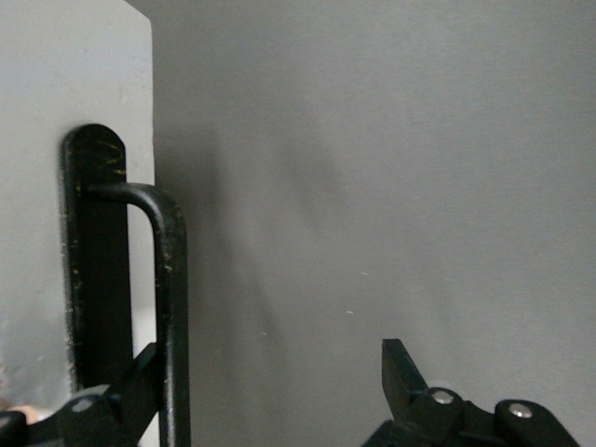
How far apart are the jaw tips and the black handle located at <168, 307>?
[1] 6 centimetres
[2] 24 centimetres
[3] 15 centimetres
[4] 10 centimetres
1
